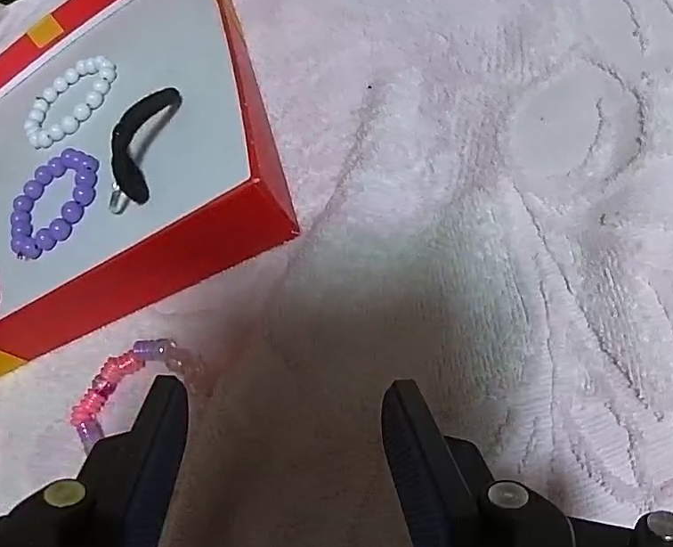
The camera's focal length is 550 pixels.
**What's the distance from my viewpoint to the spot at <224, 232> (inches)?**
6.6 in

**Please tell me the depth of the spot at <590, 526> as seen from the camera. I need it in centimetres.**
7.7 cm

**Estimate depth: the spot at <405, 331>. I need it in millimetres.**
147 mm

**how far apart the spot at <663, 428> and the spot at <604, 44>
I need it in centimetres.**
13.3 cm

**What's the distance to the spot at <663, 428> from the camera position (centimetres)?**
11.1 cm

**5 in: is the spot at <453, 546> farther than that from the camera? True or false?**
False

